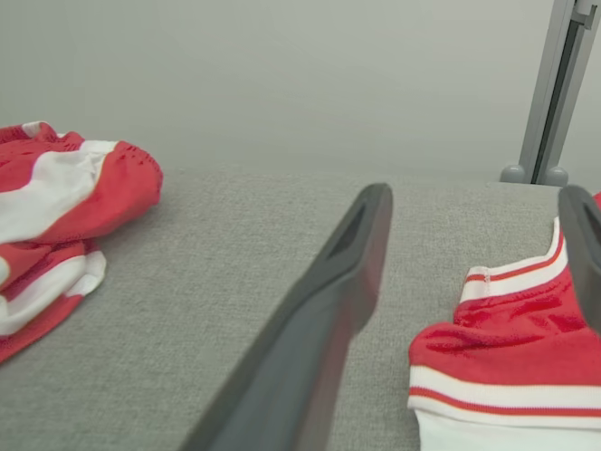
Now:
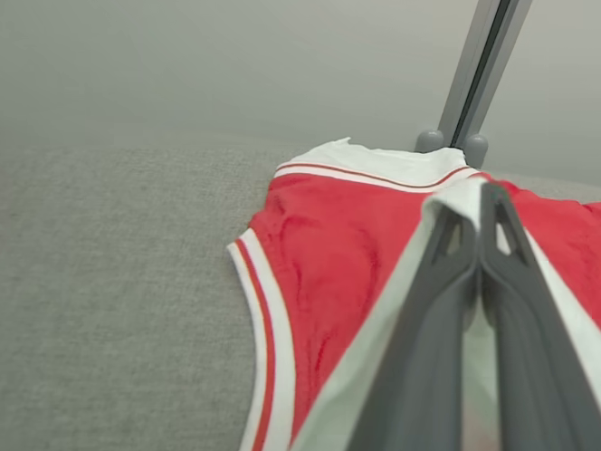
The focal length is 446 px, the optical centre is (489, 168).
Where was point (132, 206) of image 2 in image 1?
[283, 214]
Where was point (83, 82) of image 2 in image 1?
[230, 149]
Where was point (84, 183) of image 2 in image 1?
[248, 200]
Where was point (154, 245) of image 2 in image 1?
[301, 238]
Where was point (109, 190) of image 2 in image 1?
[266, 204]
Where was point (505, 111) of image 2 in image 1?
[581, 143]
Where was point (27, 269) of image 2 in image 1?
[215, 253]
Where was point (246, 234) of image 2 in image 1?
hidden
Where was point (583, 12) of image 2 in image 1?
out of view
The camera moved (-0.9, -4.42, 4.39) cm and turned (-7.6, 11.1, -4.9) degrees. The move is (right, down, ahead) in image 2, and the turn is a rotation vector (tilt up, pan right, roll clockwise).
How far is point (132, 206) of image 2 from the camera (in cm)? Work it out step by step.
In image 1: (283, 214)
Lens distortion: too large to triangulate
Estimated depth ≈ 24.3 cm
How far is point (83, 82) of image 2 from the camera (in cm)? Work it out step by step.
In image 1: (230, 149)
Lens distortion: too large to triangulate
Estimated depth ≈ 51.9 cm
